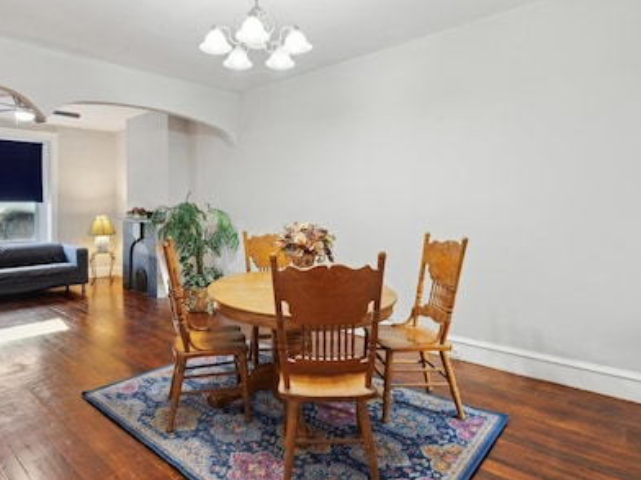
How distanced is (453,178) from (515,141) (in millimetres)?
522

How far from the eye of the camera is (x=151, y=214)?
5.76m

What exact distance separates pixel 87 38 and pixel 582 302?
14.1ft

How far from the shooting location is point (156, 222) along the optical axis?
5380mm

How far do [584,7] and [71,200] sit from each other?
7.01m

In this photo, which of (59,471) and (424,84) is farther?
(424,84)

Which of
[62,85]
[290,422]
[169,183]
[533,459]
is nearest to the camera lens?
[290,422]

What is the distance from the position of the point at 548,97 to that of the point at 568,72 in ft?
0.61

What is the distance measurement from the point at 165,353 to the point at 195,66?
2.80 metres

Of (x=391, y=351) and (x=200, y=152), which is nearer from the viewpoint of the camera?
(x=391, y=351)

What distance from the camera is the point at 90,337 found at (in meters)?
3.93

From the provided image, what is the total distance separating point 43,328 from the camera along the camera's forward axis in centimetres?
413

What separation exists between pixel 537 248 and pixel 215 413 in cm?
251

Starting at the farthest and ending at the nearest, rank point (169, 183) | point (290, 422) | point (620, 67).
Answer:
point (169, 183) > point (620, 67) > point (290, 422)

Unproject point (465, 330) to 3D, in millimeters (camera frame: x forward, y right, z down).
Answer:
(3656, 1132, 717)

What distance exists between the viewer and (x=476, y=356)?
11.8 feet

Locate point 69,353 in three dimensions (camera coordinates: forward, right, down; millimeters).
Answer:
(3490, -2157, 966)

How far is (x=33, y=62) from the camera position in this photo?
338cm

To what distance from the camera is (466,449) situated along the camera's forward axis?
7.76 feet

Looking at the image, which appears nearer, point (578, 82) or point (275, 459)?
point (275, 459)

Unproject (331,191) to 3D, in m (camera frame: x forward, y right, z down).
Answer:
(4.39, 0.08, -0.50)

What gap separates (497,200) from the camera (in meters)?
3.43

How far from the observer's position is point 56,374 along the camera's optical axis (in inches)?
121
